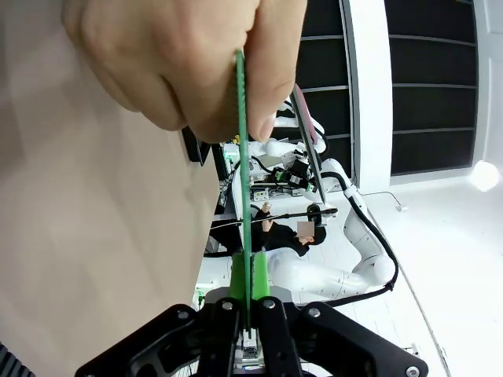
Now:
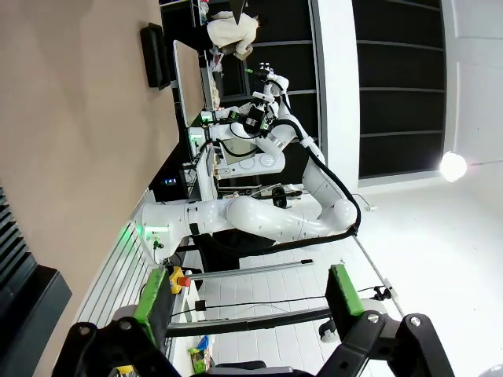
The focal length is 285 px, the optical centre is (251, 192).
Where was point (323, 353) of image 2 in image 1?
hidden
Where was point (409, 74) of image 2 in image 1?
[442, 70]
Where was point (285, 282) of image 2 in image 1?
hidden
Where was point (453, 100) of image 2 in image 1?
[484, 98]
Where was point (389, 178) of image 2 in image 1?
[420, 176]
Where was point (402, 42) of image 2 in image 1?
[434, 36]
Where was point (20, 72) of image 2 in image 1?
[71, 301]
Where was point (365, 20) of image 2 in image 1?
[397, 14]
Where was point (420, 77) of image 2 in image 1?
[452, 73]
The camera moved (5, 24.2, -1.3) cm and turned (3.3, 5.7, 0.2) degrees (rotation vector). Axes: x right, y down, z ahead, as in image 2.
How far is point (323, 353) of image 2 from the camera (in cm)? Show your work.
Match in image 1: hidden, so can't triangulate
Estimated depth ≈ 229.4 cm
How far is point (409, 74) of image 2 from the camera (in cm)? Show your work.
Match in image 1: (442, 70)
Lens distortion: too large to triangulate
Estimated depth ≈ 445.2 cm
